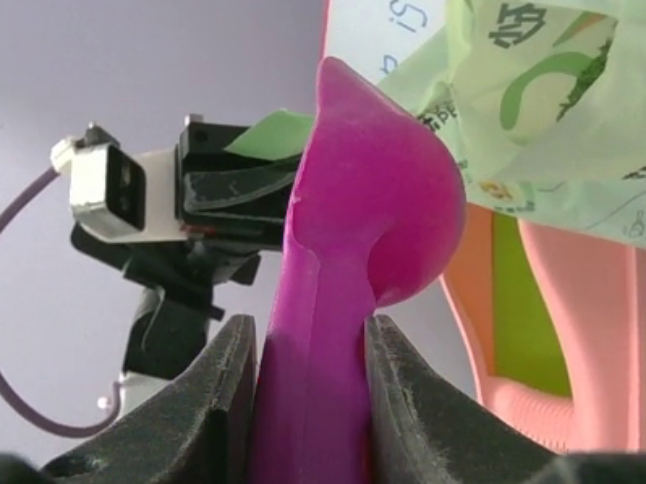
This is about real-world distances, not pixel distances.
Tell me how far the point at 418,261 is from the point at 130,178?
25.7 cm

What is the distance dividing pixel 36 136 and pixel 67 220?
12.8 cm

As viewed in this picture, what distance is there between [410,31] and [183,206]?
482mm

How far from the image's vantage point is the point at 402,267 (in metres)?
0.177

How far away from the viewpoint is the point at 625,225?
33.3cm

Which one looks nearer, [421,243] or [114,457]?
[114,457]

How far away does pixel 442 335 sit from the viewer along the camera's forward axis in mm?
1010

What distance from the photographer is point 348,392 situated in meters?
0.119

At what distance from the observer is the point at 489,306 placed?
0.695 meters

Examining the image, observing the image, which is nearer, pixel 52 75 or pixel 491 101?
pixel 491 101

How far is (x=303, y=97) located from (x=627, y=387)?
0.690 m

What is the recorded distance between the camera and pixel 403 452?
7.8 centimetres

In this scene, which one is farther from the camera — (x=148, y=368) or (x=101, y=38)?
(x=101, y=38)

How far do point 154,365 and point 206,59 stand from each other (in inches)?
24.08

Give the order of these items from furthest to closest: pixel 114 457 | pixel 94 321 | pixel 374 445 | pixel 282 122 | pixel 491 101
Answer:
1. pixel 94 321
2. pixel 282 122
3. pixel 491 101
4. pixel 374 445
5. pixel 114 457

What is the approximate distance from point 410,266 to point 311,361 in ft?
0.198

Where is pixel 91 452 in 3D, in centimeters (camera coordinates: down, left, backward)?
(2.3, 2.5, -7.5)

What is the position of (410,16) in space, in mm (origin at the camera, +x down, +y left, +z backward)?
(-247, -96, -778)

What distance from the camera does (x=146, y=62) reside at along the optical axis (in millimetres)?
1002

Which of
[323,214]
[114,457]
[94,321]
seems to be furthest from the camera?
[94,321]

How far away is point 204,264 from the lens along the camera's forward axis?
48.2cm

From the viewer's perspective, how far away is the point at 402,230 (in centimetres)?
17.7

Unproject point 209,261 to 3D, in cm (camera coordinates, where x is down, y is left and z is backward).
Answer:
(1.3, 7.7, -47.7)
